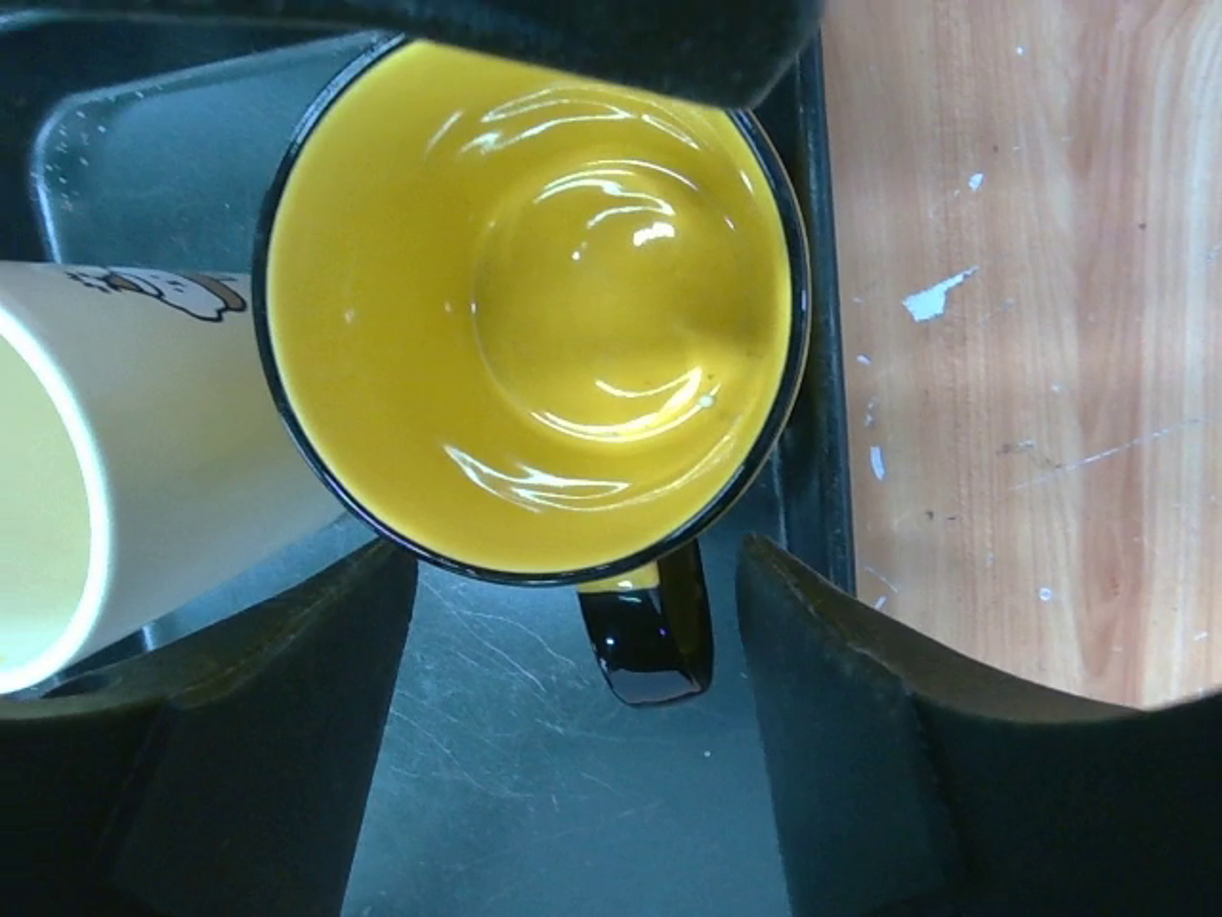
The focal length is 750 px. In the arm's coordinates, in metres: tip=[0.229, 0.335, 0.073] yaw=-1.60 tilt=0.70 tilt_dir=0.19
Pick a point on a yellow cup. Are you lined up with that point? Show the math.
Yellow cup: at (468, 228)
Going straight down, the gripper lands at: (573, 551)
Gap right in the picture ≈ -0.027 m
Gap up in the picture ≈ 0.064 m
Picture right, in the arm's axes = (cos(yaw), sin(yaw)) = (cos(-1.60), sin(-1.60)) = (-0.029, -1.000)
Picture up, in the arm's axes = (-sin(yaw), cos(yaw)) = (1.000, -0.029)
Move = gap right · picture right + gap up · picture up = -0.027 · (-0.029, -1.000) + 0.064 · (1.000, -0.029) = (0.065, 0.025) m
New position = tip + move = (0.229, 0.335) + (0.065, 0.025) = (0.294, 0.360) m
Length of the move = √(0.065² + 0.025²) = 0.070 m
Lined up (within 0.02 m)? 0.070 ≥ 0.02, so no
